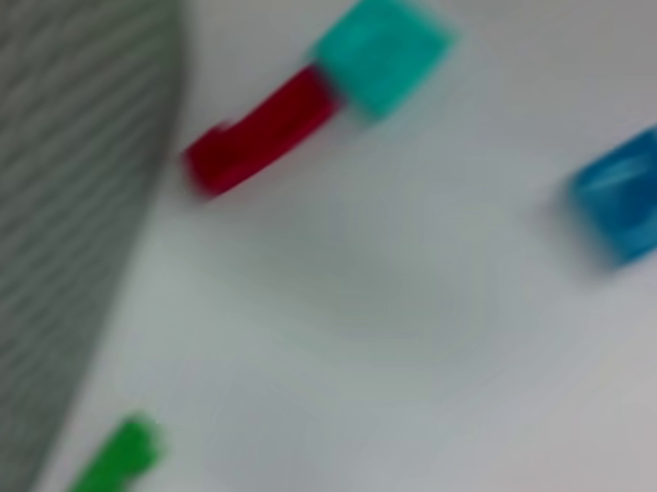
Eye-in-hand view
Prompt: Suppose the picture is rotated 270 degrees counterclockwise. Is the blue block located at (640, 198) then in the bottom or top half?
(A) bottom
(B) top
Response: A

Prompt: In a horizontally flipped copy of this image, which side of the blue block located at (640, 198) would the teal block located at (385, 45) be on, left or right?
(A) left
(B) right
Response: B

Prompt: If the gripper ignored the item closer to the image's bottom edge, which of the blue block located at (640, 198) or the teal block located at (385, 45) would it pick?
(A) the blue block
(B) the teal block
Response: B

